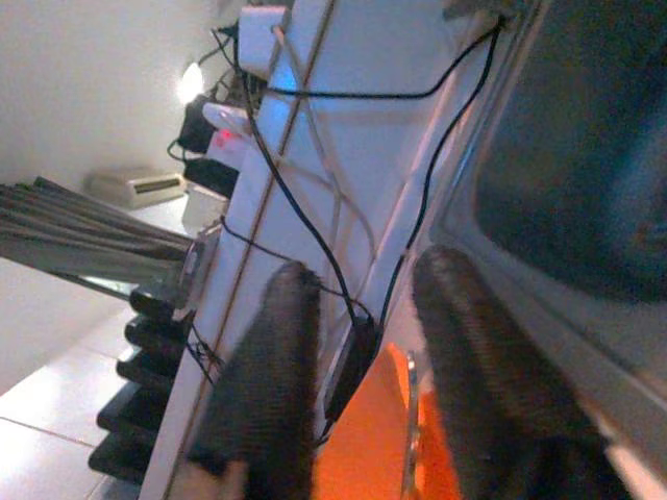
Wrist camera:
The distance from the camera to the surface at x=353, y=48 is 50.0cm.
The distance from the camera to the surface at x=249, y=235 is 54.8cm.
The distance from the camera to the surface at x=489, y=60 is 49.4cm.
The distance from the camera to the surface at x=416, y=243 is 54.8cm.
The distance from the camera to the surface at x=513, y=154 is 44.4cm.
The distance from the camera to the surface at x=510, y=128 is 44.3cm.
